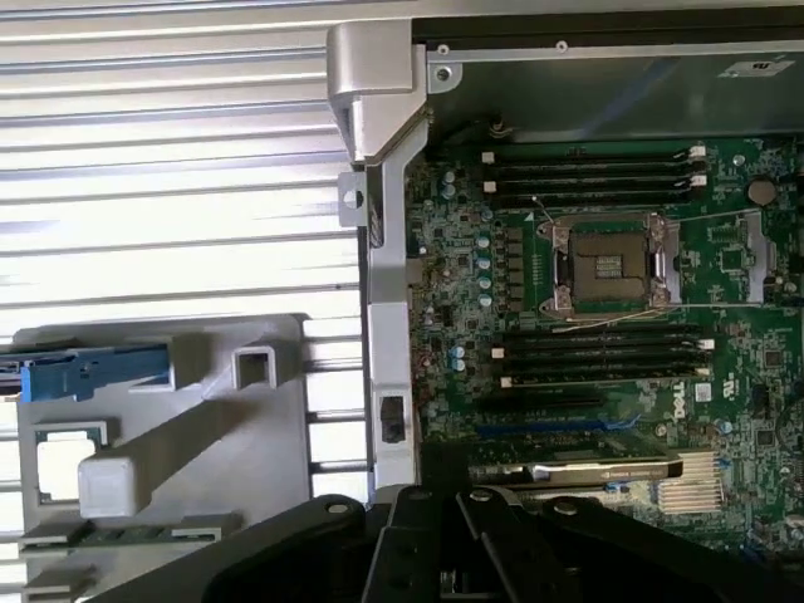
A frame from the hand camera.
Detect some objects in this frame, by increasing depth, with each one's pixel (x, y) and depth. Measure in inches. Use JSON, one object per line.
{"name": "blue plastic part", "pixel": [76, 373], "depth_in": 9.4}
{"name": "blue plastic part", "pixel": [592, 425], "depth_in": 13.9}
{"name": "green motherboard", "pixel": [609, 299], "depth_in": 14.0}
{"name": "blue plastic part", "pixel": [750, 553], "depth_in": 14.2}

